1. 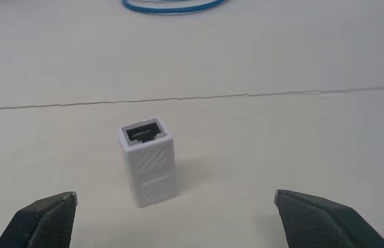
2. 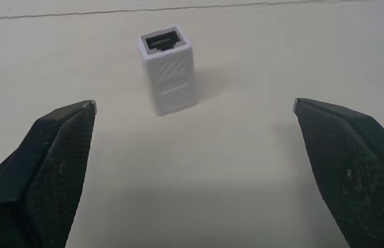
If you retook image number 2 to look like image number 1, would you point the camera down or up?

up

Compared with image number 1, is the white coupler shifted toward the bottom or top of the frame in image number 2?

top

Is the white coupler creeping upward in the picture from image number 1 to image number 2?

yes

